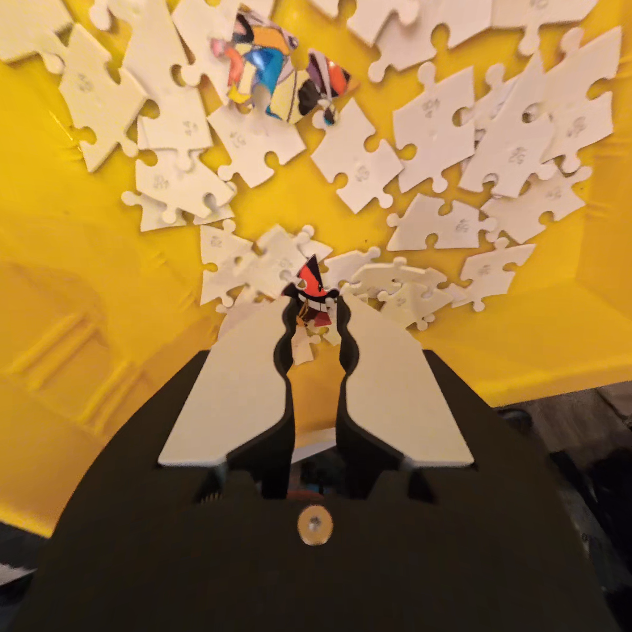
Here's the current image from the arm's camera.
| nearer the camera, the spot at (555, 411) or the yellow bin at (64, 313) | yellow bin at (64, 313) |
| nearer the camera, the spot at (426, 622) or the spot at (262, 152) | spot at (426, 622) |
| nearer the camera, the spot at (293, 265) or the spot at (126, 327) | spot at (126, 327) |
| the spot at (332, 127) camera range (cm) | 10.7 |
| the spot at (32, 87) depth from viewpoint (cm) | 10.2 |
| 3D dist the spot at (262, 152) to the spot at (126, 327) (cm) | 8.5 |
